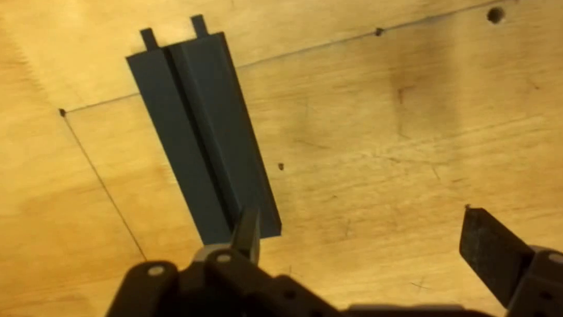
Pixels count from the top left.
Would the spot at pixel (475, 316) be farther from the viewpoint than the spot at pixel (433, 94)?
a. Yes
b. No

b

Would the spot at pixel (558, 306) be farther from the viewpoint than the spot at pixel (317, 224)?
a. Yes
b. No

b

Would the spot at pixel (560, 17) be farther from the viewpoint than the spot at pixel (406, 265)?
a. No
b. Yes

a

